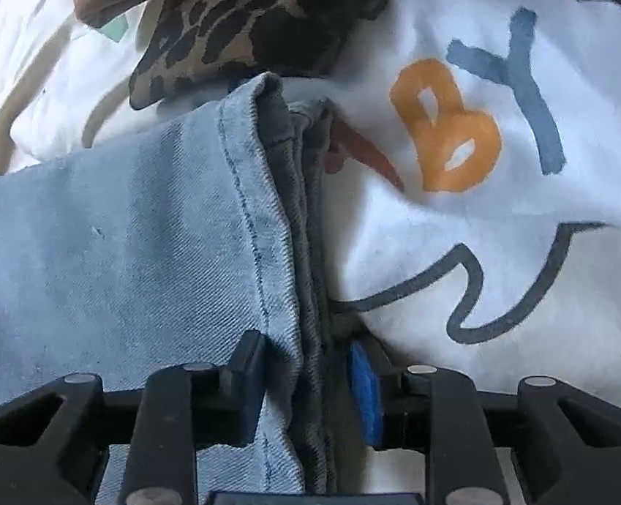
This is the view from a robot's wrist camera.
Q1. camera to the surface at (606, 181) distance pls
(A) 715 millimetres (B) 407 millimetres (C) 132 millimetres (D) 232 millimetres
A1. C

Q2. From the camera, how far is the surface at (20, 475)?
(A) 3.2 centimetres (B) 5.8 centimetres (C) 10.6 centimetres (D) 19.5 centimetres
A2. B

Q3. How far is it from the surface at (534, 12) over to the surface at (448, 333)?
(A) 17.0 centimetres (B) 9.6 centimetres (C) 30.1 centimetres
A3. B

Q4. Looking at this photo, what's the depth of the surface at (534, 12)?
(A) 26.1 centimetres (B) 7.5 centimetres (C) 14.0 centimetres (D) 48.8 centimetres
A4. C

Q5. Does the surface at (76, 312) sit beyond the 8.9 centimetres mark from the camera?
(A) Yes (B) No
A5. A

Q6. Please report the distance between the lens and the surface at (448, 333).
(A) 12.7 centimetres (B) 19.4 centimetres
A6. A

